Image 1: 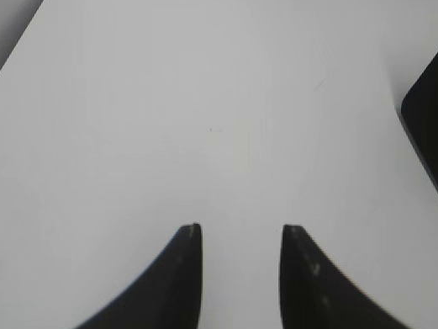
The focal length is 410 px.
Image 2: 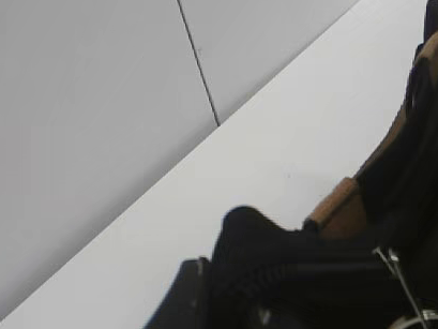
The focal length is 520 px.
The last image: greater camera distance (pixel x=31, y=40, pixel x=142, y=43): Pixel x=142, y=43
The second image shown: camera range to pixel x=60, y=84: 50.5 centimetres
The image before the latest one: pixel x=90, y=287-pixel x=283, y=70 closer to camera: Pixel x=90, y=287
